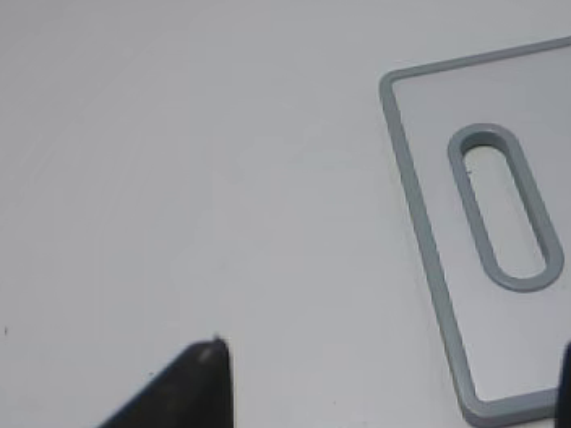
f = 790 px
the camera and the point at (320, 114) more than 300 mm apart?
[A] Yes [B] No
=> A
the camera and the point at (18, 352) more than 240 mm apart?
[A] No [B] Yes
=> B
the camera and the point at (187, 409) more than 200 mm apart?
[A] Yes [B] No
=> B
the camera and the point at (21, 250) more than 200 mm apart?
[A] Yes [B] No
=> A
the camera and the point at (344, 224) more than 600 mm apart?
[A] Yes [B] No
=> B
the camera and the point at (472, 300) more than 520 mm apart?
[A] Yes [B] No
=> B
